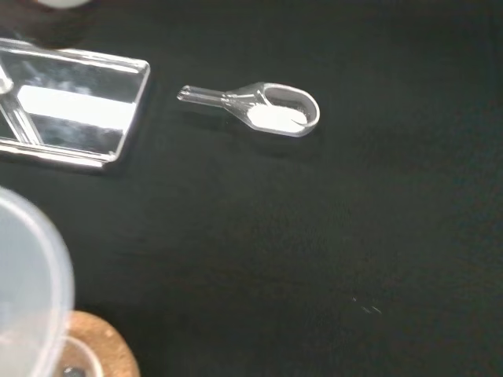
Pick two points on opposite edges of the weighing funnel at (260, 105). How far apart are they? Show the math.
Actual size: about 11.0 cm
Edges: (181, 89), (319, 117)
Apparent size = sqrt((319 - 181)^2 + (117 - 89)^2) = 141 px
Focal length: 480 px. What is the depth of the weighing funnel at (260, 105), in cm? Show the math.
Distance from the camera = focal length * actual size / apparent size = 480 * 11.0 / 141 = 37.4 cm
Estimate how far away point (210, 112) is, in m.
0.37
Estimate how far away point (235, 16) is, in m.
0.43
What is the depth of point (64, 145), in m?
0.34
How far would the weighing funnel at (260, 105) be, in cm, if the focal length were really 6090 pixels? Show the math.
Distance from the camera = focal length * actual size / apparent size = 6090 * 11.0 / 141 = 475.1 cm
